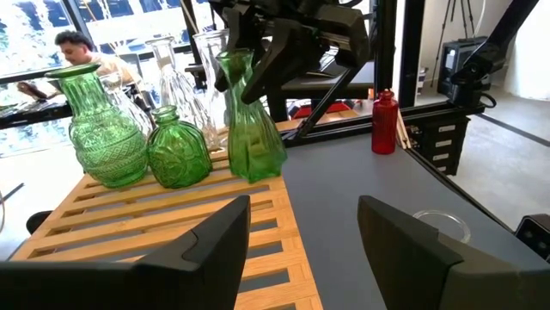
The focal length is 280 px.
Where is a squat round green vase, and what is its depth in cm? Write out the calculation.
Pixel: (175, 151)
Opposite edges: (162, 107), (187, 186)
Apparent size = sqrt((187 - 162)^2 + (186 - 107)^2) = 83 px
True size ≈ 8.8 cm
Distance = focal length * true size / apparent size = 280 * 8.8 / 83 = 29.7 cm
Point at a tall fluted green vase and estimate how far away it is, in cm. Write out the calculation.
Pixel: (249, 120)
Opposite edges: (244, 49), (260, 179)
Apparent size = sqrt((260 - 244)^2 + (179 - 49)^2) = 131 px
True size ≈ 13.0 cm
Distance = focal length * true size / apparent size = 280 * 13.0 / 131 = 27.8 cm
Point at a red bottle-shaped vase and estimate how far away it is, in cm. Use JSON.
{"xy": [384, 120], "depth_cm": 59.7}
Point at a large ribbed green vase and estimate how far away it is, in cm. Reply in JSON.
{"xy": [97, 129], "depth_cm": 28.9}
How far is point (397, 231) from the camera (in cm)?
7.6
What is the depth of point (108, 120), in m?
0.294
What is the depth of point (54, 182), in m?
2.464
